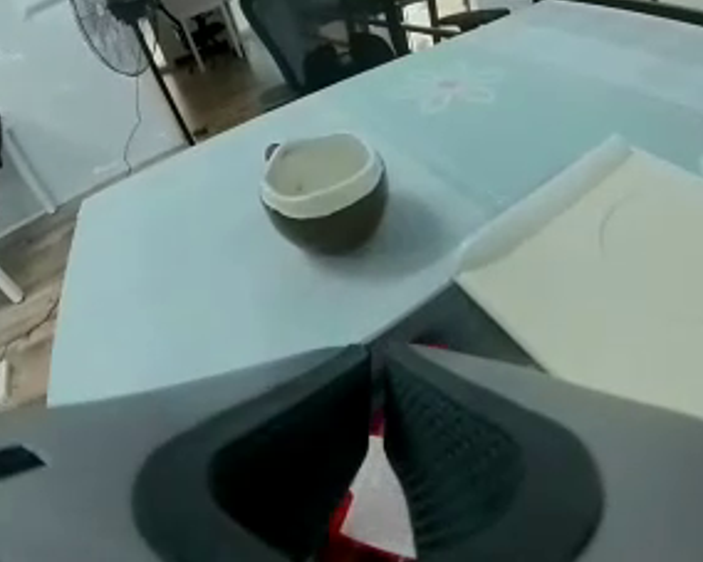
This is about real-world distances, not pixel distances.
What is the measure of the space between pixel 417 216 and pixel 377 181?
6.3 cm

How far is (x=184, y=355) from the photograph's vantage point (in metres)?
0.279

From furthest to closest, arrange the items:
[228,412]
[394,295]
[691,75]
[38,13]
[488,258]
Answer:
[38,13] → [691,75] → [394,295] → [488,258] → [228,412]

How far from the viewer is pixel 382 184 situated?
0.271m

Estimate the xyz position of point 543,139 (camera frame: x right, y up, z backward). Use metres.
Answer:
(0.197, 0.134, -0.331)

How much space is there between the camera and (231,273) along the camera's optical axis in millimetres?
321

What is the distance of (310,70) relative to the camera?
1.054m

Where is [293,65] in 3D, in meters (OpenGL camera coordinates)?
(-0.198, 0.674, -1.045)

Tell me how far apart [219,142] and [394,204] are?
1.030 feet

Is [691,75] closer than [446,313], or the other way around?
[446,313]

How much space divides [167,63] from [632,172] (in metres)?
4.933

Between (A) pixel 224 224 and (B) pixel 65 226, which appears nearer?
(A) pixel 224 224

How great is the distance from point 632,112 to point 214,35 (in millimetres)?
4752

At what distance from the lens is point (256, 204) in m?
0.379

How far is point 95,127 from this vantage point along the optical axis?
2101mm

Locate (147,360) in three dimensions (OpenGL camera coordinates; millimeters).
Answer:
(-156, -67, -282)

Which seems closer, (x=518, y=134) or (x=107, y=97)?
(x=518, y=134)

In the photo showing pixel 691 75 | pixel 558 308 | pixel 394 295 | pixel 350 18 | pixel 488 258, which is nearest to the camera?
pixel 558 308

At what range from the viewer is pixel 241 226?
1.184 feet

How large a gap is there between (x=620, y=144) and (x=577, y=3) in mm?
717

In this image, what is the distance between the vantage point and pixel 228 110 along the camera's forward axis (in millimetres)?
2758

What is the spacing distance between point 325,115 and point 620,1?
0.741 m

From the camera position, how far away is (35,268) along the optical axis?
1.834 m
